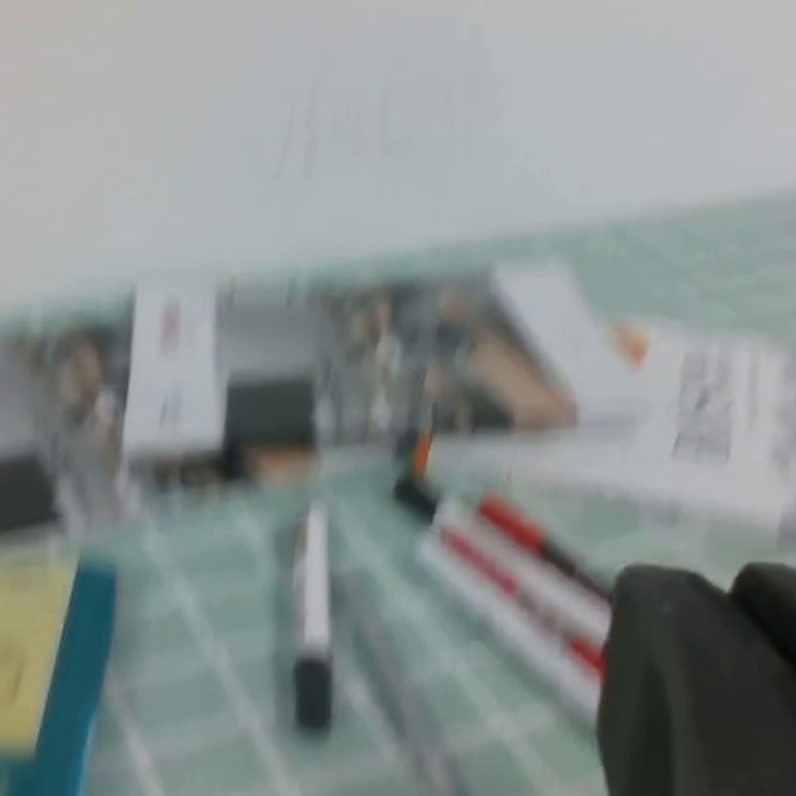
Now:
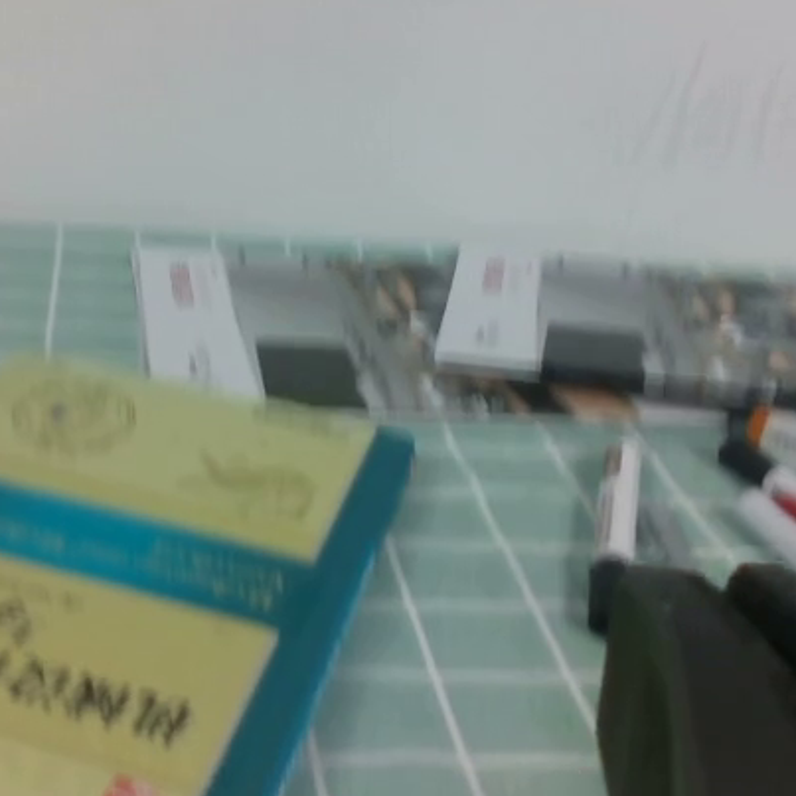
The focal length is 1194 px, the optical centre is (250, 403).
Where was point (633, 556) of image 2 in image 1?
[328, 640]
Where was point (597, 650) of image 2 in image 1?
[308, 753]
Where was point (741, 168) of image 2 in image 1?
[377, 174]
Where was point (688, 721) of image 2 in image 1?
on the gripper
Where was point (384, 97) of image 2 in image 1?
[28, 171]
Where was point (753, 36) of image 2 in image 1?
[364, 56]
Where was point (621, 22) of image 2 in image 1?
[240, 65]
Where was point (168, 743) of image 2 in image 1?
out of view
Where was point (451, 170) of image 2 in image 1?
[111, 226]
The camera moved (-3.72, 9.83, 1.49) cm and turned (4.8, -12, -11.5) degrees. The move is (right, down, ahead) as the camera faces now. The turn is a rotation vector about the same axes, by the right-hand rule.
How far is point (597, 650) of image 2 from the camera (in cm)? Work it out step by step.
Match in image 1: (308, 753)
Lens distortion: small
With the camera's turn undone = (308, 753) rotated by (-4.8, 12, 11.5) degrees = (482, 906)
Parallax in y = 906 − 650 = 256 px
Pixels from centre = 906 − 403 = 503 px
Depth = (focal length × move down − pixels from centre × move ahead) ÷ parallax = (1194 × 9.83 − 503 × 1.49) ÷ 256 = (11737.02 − 749.47) ÷ 256 = 10987.55 ÷ 256 = 42.9 cm
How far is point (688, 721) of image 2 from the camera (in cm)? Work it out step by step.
Match in image 1: it moves with the camera, so can't triangulate
Estimated depth ≈ 8.3 cm
